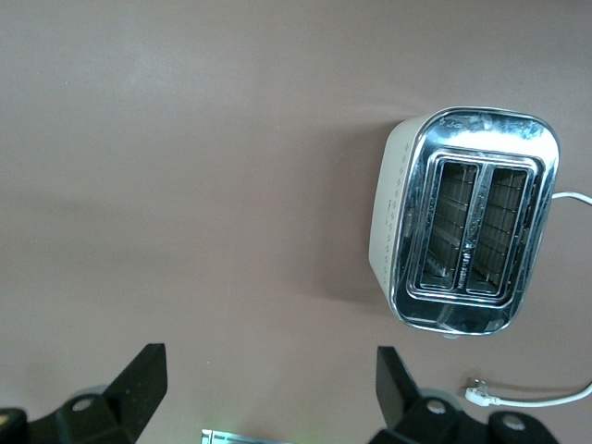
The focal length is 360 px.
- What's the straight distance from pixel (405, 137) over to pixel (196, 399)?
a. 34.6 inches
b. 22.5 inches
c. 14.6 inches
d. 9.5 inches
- b
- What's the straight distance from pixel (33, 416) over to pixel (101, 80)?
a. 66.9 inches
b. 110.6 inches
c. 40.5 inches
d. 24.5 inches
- d
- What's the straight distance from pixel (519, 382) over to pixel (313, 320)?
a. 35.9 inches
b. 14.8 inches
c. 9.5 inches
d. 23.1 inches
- b
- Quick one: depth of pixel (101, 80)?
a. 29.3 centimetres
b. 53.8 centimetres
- b
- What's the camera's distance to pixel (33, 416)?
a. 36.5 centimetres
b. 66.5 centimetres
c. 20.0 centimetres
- b
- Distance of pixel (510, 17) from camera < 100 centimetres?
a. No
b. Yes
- b
